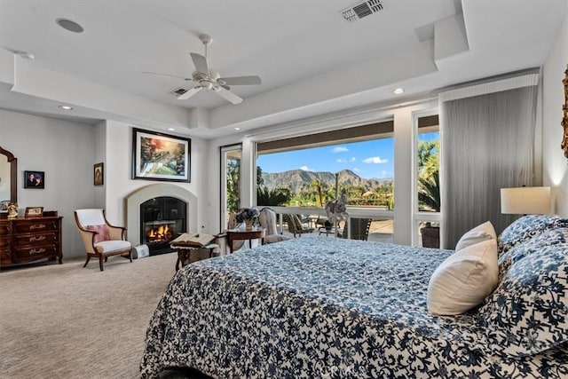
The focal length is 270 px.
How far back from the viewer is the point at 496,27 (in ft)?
7.30

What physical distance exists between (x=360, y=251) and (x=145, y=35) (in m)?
3.14

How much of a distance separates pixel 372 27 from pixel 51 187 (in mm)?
5770

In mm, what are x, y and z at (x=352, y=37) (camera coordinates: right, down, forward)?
(752, -1659, 2990)

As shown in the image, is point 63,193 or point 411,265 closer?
point 411,265

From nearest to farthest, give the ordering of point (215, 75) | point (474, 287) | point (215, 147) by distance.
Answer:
1. point (474, 287)
2. point (215, 75)
3. point (215, 147)

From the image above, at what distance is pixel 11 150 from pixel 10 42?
2.28 meters

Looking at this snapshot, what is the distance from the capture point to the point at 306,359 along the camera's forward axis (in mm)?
1264

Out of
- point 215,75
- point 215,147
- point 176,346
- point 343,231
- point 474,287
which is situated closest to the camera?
point 474,287

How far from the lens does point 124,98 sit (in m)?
4.61

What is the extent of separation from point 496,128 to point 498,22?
1293mm

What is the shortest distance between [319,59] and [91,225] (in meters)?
4.50

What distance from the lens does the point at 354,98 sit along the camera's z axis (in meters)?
3.85

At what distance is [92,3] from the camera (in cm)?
246

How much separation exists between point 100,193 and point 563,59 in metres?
6.48

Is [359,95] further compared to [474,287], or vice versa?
[359,95]

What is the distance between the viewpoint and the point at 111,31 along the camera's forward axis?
2.87 meters

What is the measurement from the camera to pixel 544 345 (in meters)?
0.87

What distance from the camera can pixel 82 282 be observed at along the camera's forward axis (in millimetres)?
3596

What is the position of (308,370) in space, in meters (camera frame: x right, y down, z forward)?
(0.11, 0.83, 1.25)

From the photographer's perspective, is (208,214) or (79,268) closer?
(79,268)

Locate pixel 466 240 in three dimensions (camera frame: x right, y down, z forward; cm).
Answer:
(122, 34, 183)

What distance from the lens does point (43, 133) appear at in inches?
191
